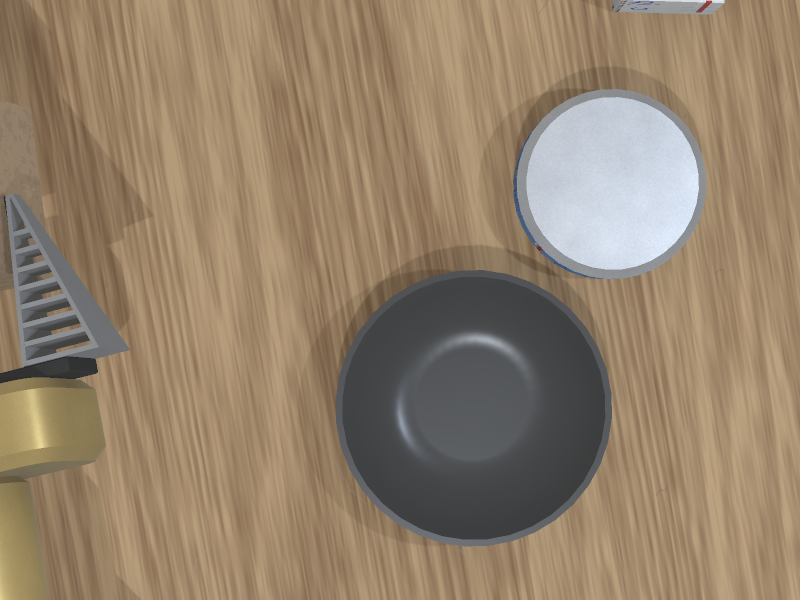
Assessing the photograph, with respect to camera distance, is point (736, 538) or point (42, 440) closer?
point (42, 440)

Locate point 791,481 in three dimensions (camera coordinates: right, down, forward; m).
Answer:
(0.182, 0.084, 0.878)

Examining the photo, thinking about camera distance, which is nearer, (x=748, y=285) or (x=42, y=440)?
(x=42, y=440)

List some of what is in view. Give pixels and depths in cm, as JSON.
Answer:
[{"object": "can", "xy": [609, 184], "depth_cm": 84.2}]

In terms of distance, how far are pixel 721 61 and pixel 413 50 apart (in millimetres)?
143

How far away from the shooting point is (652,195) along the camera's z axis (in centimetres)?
84.2

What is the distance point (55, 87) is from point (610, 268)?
0.270 meters

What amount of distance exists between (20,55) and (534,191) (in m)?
0.247

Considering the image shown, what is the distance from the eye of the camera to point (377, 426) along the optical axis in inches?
34.10

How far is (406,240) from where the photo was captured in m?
0.877

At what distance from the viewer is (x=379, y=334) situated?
33.69 inches

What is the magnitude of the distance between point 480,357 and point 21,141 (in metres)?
0.237

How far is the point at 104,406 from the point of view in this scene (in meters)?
0.877

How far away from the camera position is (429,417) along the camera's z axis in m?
0.873

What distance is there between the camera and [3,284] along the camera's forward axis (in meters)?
0.761

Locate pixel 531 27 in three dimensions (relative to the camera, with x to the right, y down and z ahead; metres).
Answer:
(0.061, -0.126, 0.876)

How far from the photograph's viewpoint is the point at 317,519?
878 mm

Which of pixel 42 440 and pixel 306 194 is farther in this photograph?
pixel 306 194
